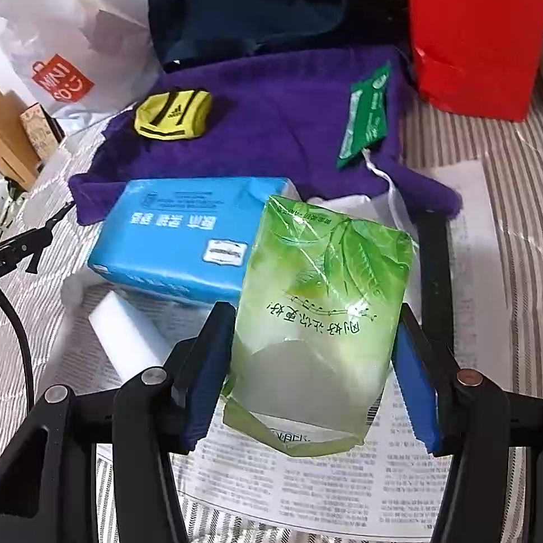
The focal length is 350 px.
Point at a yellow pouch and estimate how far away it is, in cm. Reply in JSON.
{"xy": [169, 115], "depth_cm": 38.7}
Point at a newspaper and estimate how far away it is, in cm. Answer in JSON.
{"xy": [377, 491], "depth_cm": 14.7}
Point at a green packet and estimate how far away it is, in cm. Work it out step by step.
Pixel: (325, 282)
Endpoints: (237, 315), (391, 349)
Size in the image = sqrt((391 - 237)^2 + (349 - 315)^2) = 158 px
True size ≈ 4.9 cm
Distance = focal length * true size / size in the image = 350 * 4.9 / 158 = 10.9 cm
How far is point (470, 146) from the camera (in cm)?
28.0
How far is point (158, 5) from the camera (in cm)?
41.5
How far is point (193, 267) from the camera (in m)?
0.20
